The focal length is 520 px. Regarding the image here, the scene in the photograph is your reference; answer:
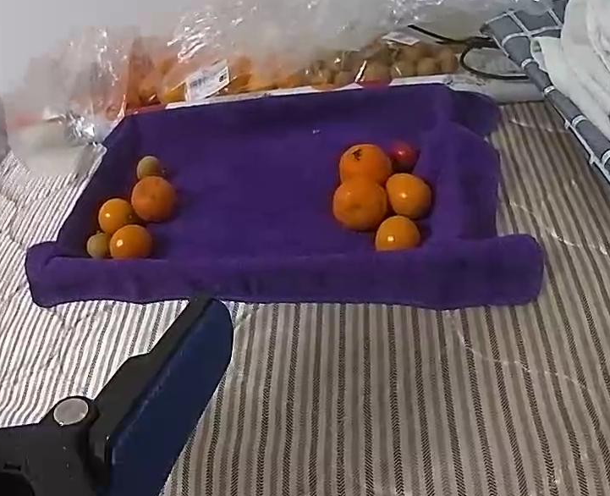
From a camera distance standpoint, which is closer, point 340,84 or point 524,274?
point 524,274

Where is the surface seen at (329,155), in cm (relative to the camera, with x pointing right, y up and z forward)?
(2.1, 8.2, 45.9)

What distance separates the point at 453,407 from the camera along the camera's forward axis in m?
0.284

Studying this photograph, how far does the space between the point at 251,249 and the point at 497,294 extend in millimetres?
187

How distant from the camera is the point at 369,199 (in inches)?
14.55

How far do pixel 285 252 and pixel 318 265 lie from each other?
0.198 ft

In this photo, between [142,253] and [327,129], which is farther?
[327,129]

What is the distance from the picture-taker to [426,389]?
0.297 meters

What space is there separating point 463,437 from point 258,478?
0.390ft

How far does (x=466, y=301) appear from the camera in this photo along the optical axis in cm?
32.5

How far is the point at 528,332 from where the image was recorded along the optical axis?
0.989ft

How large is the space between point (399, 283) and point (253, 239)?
132 millimetres

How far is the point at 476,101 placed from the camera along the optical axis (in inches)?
17.06

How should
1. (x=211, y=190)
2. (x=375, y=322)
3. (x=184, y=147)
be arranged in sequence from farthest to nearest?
(x=184, y=147), (x=211, y=190), (x=375, y=322)

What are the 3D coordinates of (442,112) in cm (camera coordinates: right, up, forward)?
(11.5, 11.4, 41.8)

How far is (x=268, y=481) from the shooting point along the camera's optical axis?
0.922 feet

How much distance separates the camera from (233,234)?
1.382 ft

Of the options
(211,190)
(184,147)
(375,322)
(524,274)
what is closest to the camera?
(524,274)

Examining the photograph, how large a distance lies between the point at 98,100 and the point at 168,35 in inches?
4.61

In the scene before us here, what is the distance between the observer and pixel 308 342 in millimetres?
342

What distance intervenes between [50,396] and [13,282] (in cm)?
14.9

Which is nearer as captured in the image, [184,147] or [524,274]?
[524,274]

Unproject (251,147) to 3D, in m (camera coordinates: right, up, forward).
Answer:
(-0.053, 0.094, 0.494)
